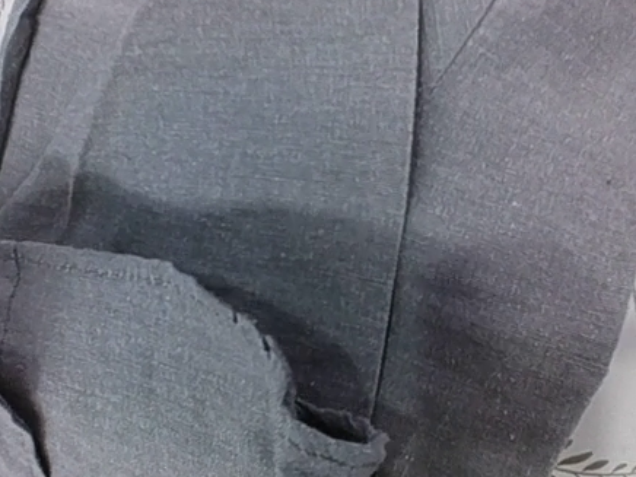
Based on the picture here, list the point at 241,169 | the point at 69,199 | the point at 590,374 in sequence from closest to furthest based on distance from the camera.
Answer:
the point at 590,374 < the point at 241,169 < the point at 69,199

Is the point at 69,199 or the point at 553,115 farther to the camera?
the point at 69,199

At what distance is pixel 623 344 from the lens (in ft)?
0.350

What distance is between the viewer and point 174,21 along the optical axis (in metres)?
0.126

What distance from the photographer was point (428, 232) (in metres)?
0.110

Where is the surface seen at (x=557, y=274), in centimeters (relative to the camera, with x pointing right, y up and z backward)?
(5.4, -0.8, -10.3)

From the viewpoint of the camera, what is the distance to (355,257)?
0.372 feet

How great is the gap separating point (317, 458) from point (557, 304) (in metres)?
0.062

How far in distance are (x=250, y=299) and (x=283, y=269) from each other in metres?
0.012

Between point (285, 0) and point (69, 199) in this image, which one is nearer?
point (285, 0)

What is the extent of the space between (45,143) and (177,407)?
0.358ft

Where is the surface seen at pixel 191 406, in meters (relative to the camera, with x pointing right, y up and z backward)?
(-0.030, -0.039, -0.110)

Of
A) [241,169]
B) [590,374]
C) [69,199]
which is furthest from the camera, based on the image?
[69,199]

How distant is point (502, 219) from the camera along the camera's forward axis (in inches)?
4.19

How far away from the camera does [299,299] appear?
0.117m

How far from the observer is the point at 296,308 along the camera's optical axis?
4.59 inches

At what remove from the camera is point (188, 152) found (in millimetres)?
126

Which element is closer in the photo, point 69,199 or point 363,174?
point 363,174

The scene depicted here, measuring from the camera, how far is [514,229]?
0.106 m

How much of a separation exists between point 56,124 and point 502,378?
6.33 inches

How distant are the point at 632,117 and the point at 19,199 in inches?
7.60

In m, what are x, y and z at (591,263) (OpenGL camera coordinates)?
(0.063, -0.005, -0.102)

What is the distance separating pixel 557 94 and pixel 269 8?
0.075 metres
